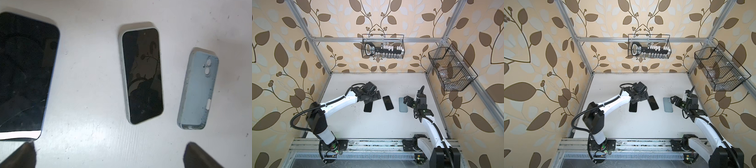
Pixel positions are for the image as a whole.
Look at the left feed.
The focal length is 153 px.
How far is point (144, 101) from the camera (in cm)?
26.0
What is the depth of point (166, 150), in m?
0.301
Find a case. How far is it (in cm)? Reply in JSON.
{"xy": [197, 90], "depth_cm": 31.7}
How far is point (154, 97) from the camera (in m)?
0.267
